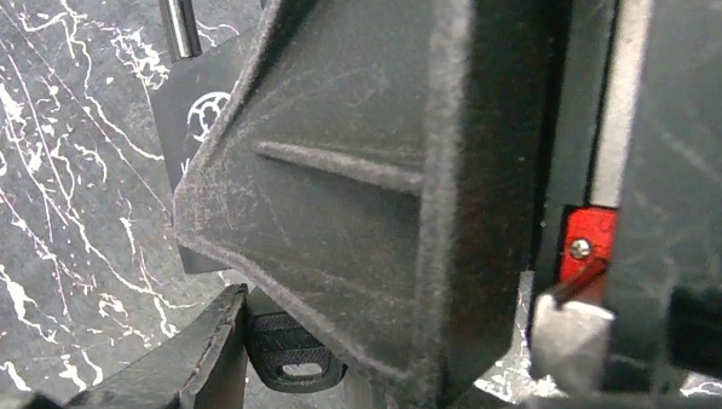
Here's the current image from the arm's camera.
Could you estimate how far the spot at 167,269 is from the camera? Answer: It's about 33 cm away.
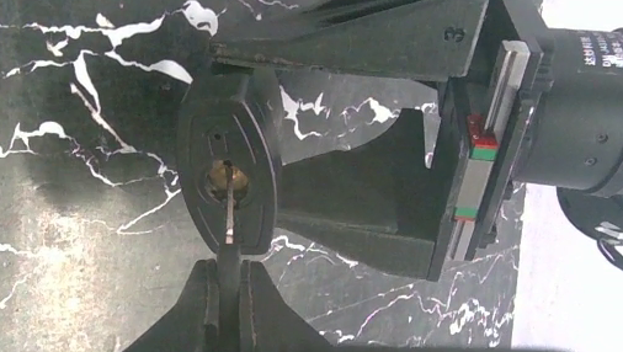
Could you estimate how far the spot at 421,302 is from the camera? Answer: It's about 44 cm away.
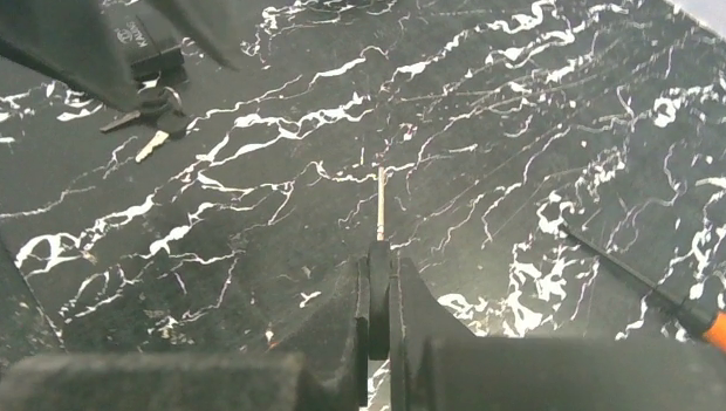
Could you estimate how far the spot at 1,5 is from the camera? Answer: It's about 24 cm away.
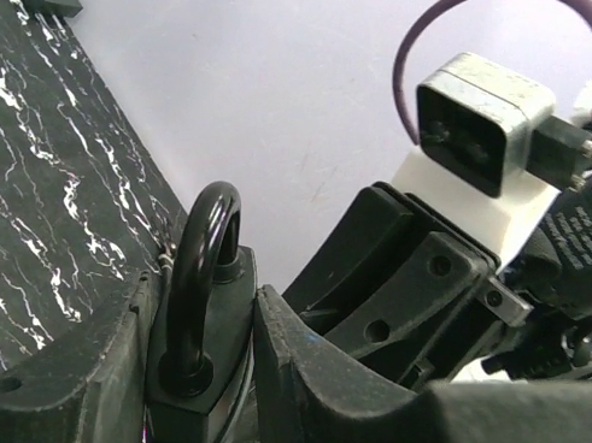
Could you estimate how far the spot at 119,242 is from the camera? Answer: It's about 60 cm away.
